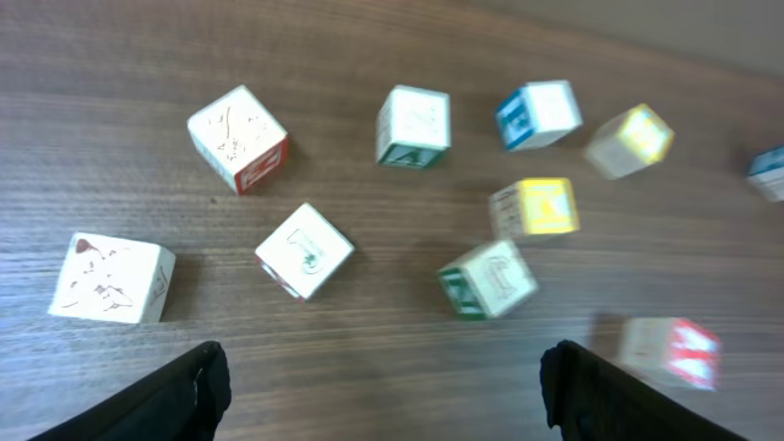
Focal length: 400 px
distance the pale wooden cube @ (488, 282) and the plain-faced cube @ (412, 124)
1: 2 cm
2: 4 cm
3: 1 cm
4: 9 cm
4
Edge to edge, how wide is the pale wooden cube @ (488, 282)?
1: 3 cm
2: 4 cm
2
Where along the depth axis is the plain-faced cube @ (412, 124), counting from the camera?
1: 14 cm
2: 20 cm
2
